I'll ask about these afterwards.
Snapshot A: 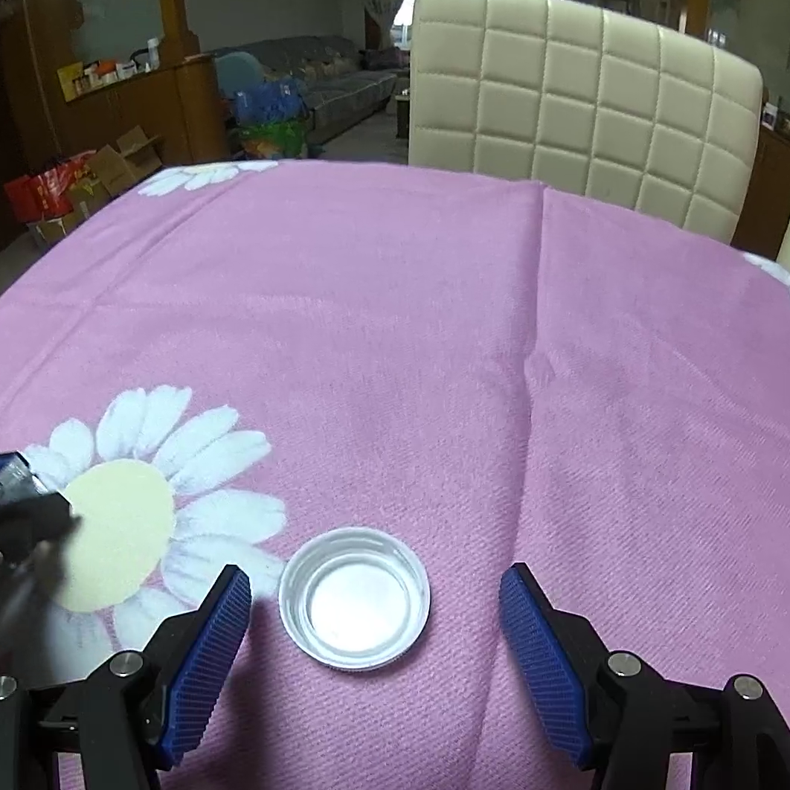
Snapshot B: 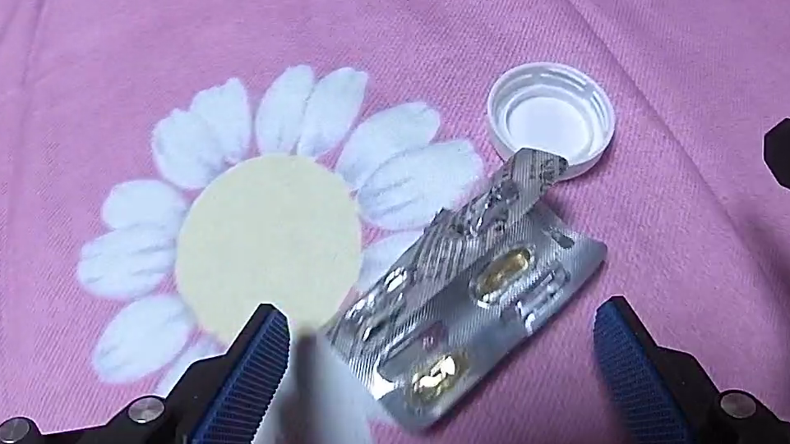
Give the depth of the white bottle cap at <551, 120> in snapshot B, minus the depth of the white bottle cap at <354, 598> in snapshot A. 35 mm
